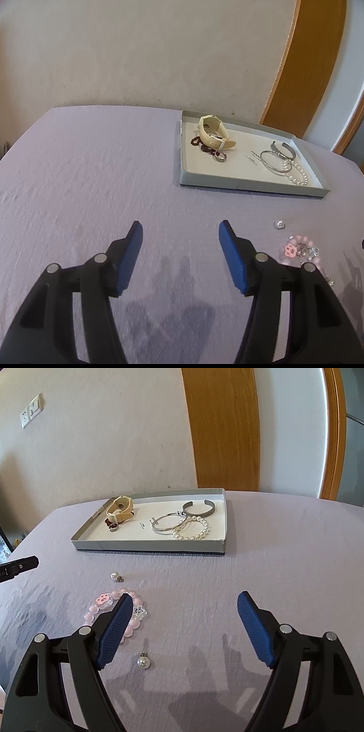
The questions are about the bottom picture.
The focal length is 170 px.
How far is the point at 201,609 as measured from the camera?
19.1 centimetres

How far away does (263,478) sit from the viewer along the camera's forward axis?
383 millimetres

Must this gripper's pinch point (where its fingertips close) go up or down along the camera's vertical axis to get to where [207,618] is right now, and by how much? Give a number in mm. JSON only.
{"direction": "down", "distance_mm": 40}

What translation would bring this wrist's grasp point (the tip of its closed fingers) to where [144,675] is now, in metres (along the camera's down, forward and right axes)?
(0.091, 0.009, -0.042)

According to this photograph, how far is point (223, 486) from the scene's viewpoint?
1.367 feet

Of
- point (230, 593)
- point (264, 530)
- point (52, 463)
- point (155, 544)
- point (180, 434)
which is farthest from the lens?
point (52, 463)

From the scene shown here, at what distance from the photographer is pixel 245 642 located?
151 mm

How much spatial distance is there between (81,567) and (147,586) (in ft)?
0.483

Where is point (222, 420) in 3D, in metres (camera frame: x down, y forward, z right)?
(-0.293, 0.302, 0.091)

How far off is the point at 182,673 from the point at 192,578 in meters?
0.124

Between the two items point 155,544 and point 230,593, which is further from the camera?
point 155,544

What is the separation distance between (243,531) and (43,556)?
45.5cm

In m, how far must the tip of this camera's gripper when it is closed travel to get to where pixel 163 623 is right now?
0.076

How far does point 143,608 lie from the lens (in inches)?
7.62

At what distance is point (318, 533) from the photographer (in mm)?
251

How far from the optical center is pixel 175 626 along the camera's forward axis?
18.0 centimetres

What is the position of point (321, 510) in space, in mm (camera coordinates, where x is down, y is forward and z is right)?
(-95, 306, 335)

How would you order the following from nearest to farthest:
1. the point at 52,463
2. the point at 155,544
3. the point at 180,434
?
the point at 155,544 < the point at 180,434 < the point at 52,463

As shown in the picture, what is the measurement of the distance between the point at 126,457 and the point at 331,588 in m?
0.550

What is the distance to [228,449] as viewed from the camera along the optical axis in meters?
0.348

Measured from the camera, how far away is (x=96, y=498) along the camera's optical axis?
0.542m

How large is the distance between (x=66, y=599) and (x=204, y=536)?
0.252m

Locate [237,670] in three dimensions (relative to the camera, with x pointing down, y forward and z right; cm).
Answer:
(11.6, 13.1, 5.3)

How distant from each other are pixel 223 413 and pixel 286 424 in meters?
0.156

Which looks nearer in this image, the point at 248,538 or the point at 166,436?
the point at 248,538

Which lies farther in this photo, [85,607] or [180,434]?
[180,434]

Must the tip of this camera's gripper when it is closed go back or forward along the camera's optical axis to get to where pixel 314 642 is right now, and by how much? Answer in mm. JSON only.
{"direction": "back", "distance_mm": 71}
